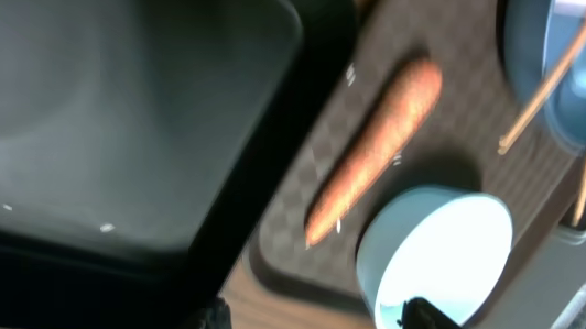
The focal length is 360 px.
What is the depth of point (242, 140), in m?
0.193
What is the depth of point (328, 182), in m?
0.228
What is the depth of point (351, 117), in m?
0.218
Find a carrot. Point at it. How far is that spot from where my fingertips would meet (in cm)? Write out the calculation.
Where the fingertips would meet: pixel (311, 316), depth ≈ 9.5 cm
Carrot: pixel (408, 101), depth ≈ 20.1 cm
Ahead = object depth - fingertip depth = 20.1 - 9.5 = 10.6 cm
Right of the fingertips ≈ 5.3 cm
Down from the fingertips ≈ -8.3 cm
Straight-line distance = √(ahead² + right² + down²) = √(10.6² + 5.3² + (-8.3)²) = 14.5 cm
